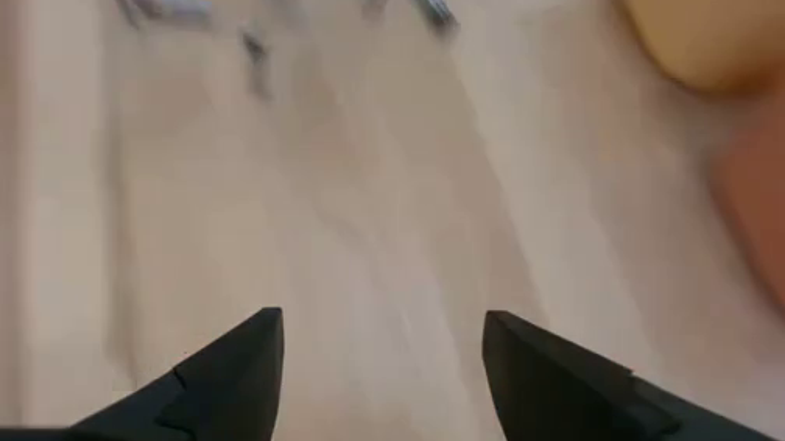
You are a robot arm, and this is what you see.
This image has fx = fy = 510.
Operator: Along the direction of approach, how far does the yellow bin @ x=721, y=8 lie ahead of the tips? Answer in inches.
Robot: 7 inches
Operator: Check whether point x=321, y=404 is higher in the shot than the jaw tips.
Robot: no
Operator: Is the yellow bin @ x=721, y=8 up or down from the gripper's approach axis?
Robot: up
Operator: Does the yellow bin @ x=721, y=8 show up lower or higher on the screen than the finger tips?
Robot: higher
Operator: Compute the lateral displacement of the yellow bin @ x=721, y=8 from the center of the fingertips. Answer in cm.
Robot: right: 17 centimetres
